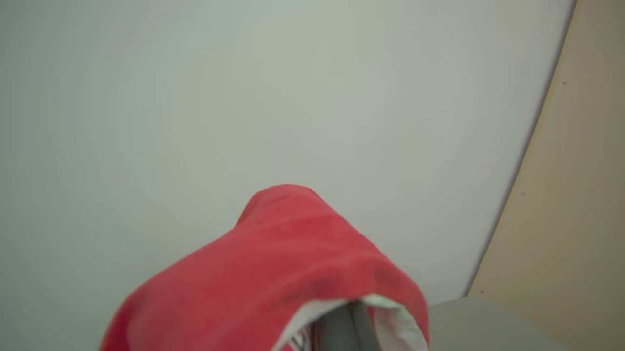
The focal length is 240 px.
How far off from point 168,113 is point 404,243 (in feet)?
2.444

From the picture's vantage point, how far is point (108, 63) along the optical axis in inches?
15.66

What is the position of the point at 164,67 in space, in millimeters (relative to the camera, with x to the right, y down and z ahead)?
(-265, -235, 429)

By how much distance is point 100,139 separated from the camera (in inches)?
16.73

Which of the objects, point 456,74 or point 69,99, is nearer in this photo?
point 69,99

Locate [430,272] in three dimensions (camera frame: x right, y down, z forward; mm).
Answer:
(451, 290, 880)

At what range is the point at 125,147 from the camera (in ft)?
1.451

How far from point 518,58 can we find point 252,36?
30.14 inches

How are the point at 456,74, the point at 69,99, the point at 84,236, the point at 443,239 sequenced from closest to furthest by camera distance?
1. the point at 69,99
2. the point at 84,236
3. the point at 456,74
4. the point at 443,239

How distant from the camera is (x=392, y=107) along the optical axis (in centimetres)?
62.2

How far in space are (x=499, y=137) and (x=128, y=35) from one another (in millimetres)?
984

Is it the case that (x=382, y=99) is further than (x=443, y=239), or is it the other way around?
(x=443, y=239)

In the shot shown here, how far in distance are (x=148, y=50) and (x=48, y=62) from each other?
15.7 cm

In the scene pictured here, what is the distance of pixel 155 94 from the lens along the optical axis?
437 millimetres

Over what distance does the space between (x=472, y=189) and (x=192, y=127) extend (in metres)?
0.842

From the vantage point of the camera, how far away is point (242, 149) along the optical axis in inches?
20.51

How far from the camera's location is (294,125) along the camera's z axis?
546 millimetres

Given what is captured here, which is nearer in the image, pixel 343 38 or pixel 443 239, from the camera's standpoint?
pixel 343 38

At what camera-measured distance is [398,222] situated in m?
0.748

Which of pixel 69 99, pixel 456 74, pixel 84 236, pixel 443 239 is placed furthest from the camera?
pixel 443 239

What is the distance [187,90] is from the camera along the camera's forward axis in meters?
0.453

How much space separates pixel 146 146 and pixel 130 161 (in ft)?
0.137

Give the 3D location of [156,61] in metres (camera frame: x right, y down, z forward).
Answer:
(-0.278, -0.243, 0.422)
